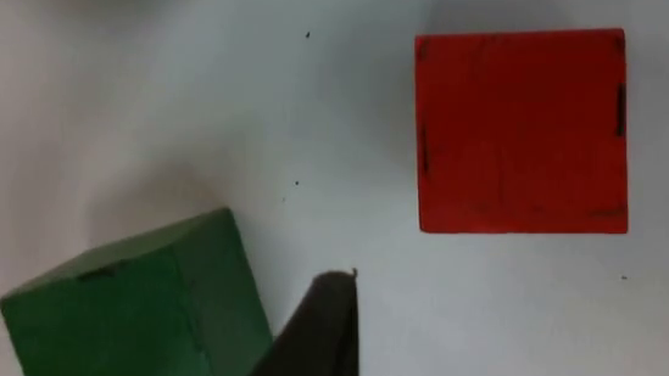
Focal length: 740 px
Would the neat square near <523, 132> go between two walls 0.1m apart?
Yes.

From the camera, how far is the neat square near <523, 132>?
About 17.8cm.

